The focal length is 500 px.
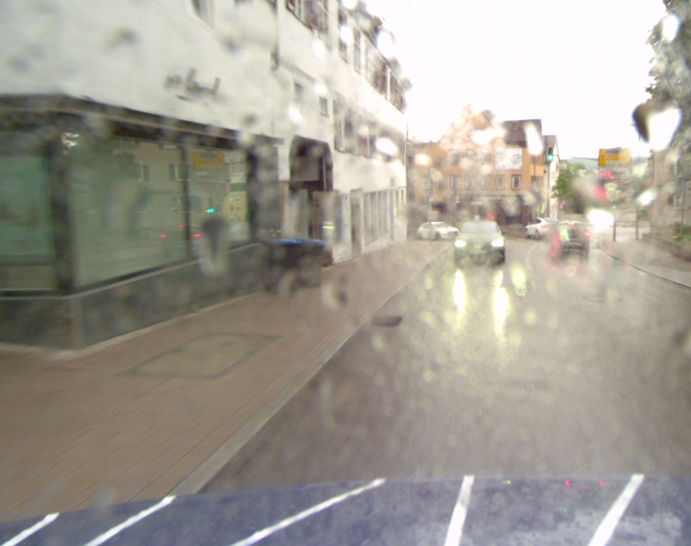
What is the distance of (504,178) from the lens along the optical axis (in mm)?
57107

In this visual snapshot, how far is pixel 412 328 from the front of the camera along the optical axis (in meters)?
7.72

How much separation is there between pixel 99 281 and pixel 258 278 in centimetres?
388

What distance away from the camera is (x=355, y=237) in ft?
64.7

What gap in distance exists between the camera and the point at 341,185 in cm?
1644

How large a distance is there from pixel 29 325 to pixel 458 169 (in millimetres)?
52660

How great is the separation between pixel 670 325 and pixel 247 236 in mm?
7961

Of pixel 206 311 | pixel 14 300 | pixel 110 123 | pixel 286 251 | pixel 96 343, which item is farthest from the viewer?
pixel 286 251

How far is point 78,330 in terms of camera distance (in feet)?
21.1

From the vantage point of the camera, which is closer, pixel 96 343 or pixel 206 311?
pixel 96 343

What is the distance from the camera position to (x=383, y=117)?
900 inches

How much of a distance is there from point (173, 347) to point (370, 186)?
48.3 ft

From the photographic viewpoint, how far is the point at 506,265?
16.1 m

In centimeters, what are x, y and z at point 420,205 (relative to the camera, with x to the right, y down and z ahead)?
(915, -792, 5806)

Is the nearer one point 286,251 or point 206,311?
point 206,311

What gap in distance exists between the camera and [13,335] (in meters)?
6.36

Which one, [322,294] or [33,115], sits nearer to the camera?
[33,115]

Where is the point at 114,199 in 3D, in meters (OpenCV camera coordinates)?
(-2.78, -0.98, 7.26)

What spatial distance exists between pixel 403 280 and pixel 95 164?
8.33m

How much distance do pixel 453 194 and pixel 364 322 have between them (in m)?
50.0

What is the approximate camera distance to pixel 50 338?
6.29 metres

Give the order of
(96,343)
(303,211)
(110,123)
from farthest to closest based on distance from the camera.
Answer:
1. (303,211)
2. (96,343)
3. (110,123)

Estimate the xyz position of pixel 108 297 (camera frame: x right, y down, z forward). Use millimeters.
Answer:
(-2693, 247, 7017)
